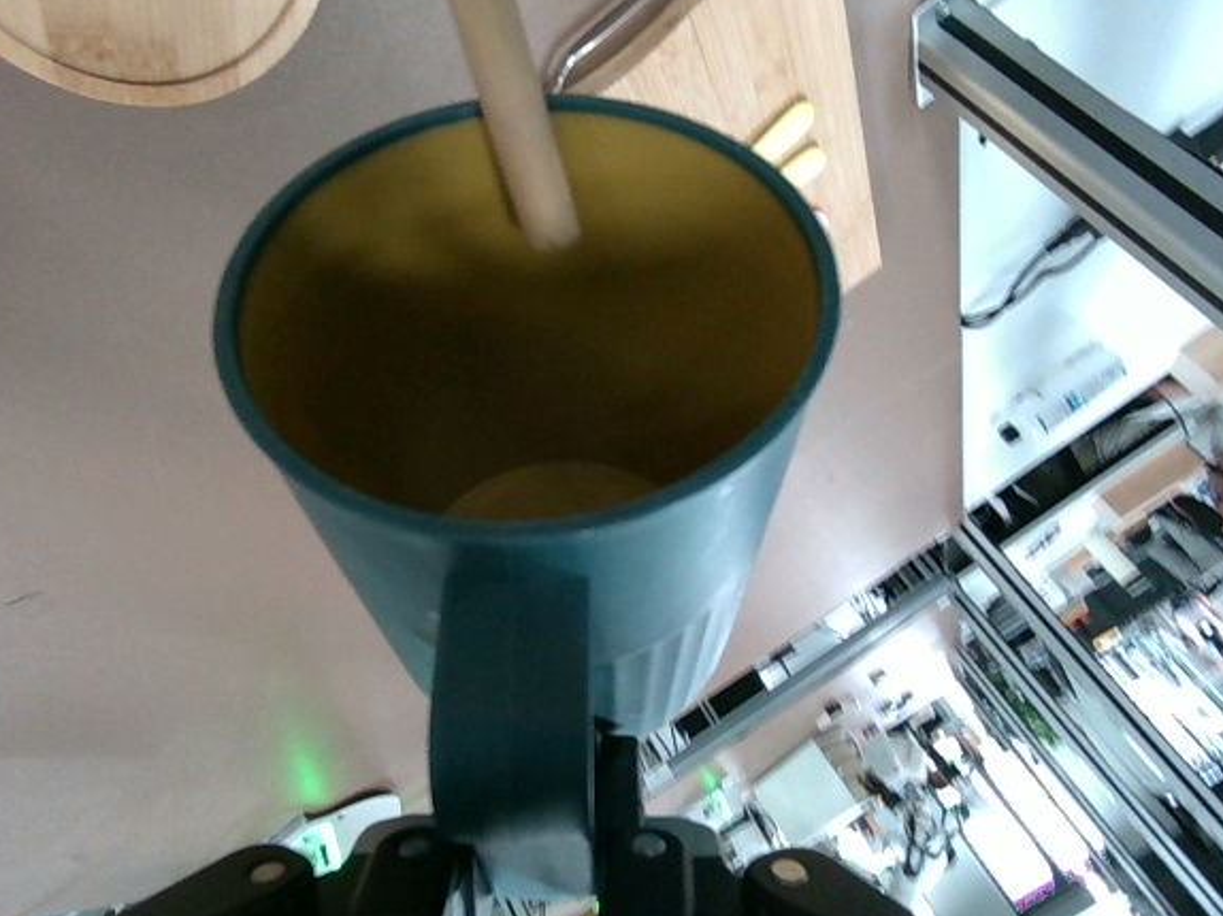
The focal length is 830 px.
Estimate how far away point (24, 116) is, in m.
0.314
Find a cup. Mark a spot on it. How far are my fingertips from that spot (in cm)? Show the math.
Where the fingertips would meet: at (549, 813), depth ≈ 16.4 cm
Cup: at (531, 444), depth ≈ 18.9 cm
Forward = object depth − fingertip depth = 18.9 − 16.4 = 2.5 cm
Right of the fingertips ≈ -0.6 cm
Down from the fingertips ≈ -7.5 cm
Distance = √(forward² + right² + down²) = √(2.5² + (-0.6)² + (-7.5)²) = 7.9 cm
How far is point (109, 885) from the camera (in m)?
0.922
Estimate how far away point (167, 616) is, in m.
0.596
